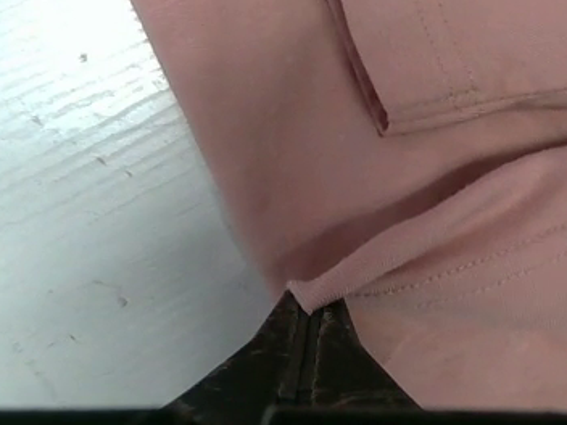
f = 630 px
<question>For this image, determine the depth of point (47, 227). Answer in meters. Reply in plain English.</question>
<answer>The depth is 0.179 m.</answer>
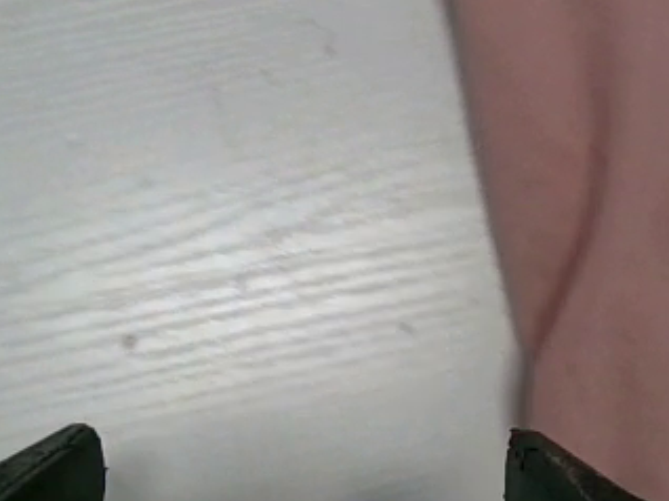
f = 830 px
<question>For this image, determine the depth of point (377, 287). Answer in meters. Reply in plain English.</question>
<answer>The depth is 0.208 m.</answer>
